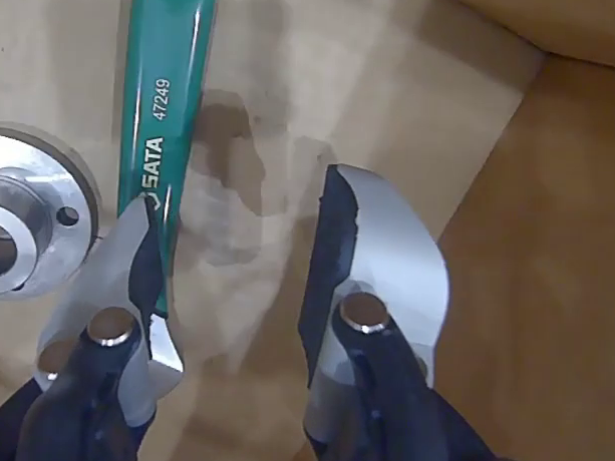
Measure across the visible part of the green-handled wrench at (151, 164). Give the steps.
Physical size ≈ 1.9 cm
Edges: (120, 162), (187, 167)
Size in pixels = √((187 - 120)² + (167 - 162)²) = 67 px
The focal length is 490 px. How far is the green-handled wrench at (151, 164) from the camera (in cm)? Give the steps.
Depth = focal length × physical size / size in pixels = 490 × 1.9 / 67 = 13.9 cm
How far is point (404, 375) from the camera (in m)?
0.08
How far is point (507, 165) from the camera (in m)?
0.16
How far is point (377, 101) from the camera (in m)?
0.15
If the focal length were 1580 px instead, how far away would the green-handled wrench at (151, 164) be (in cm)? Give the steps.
Depth = focal length × physical size / size in pixels = 1580 × 1.9 / 67 = 44.8 cm
